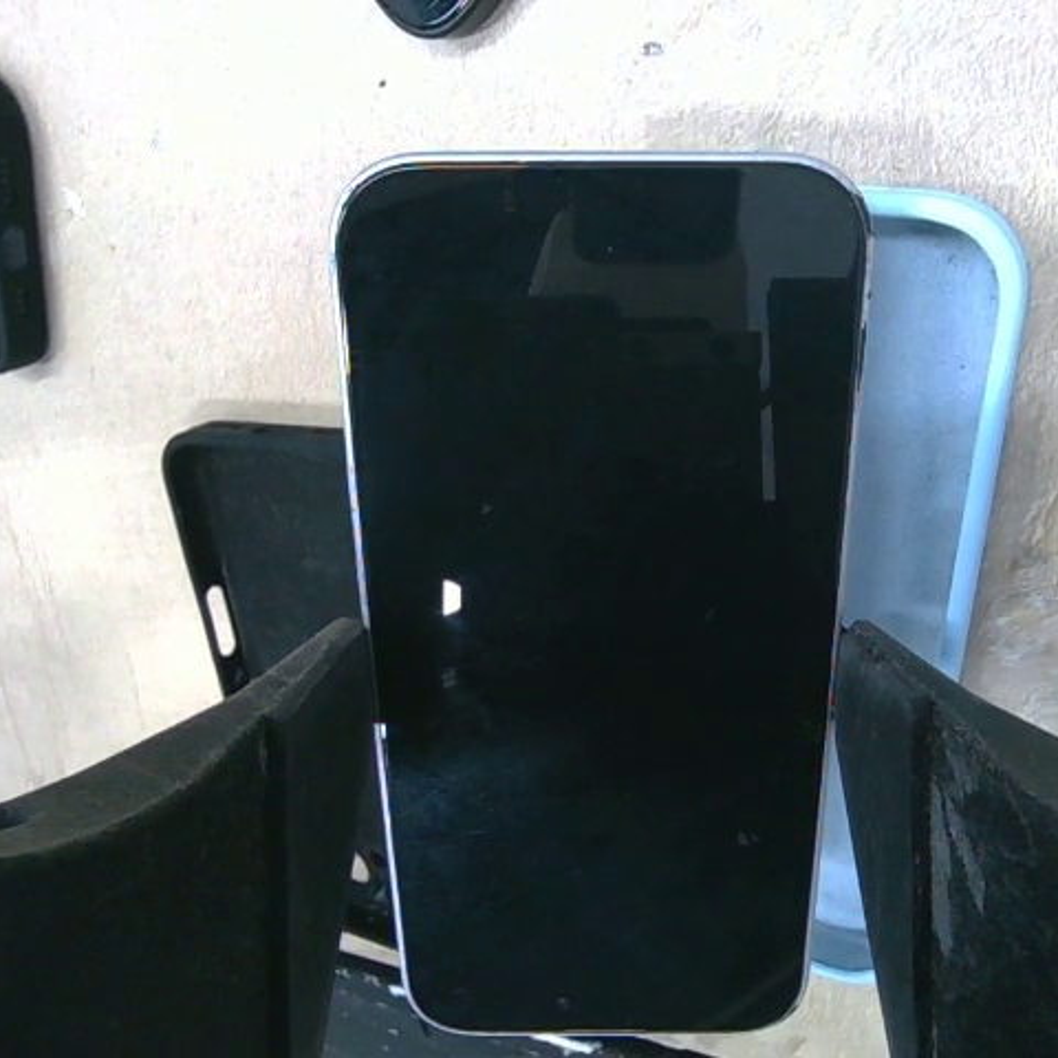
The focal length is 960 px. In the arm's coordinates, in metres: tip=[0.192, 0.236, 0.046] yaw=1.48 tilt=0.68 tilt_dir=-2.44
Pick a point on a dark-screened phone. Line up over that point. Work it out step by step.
Dark-screened phone: pixel (600, 554)
Going straight down, the gripper lands at: (607, 642)
Gap right in the picture ≈ 0.002 m
Gap up in the picture ≈ 0.018 m
Picture right, in the arm's axes = (cos(yaw), sin(yaw)) = (cos(1.48), sin(1.48)) = (0.091, 0.996)
Picture up, in the arm's axes = (-sin(yaw), cos(yaw)) = (-0.996, 0.091)
Move = gap right × picture right + gap up × picture up = 0.002 × (0.091, 0.996) + 0.018 × (-0.996, 0.091) = (-0.018, 0.004) m
Target = tip + move = (0.192, 0.236) + (-0.018, 0.004) = (0.174, 0.240) m
Distance to move = √((-0.018)² + 0.004²) = 0.018 m
Lined up already (within 0.02 m)? 0.018 < 0.02, so yes
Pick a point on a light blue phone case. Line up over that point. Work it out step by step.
Light blue phone case: pixel (937, 441)
Going straight down, the gripper lands at: (607, 642)
Gap right in the picture ≈ 0.039 m
Gap up in the picture ≈ 0.030 m
Picture right, in the arm's axes = (cos(yaw), sin(yaw)) = (cos(1.48), sin(1.48)) = (0.091, 0.996)
Picture up, in the arm's axes = (-sin(yaw), cos(yaw)) = (-0.996, 0.091)
Move = gap right × picture right + gap up × picture up = 0.039 × (0.091, 0.996) + 0.030 × (-0.996, 0.091) = (-0.026, 0.042) m
Target = tip + move = (0.192, 0.236) + (-0.026, 0.042) = (0.166, 0.278) m
Distance to move = √((-0.026)² + 0.042²) = 0.049 m
Lined up already (within 0.02 m)? 0.049 ≥ 0.02, so no
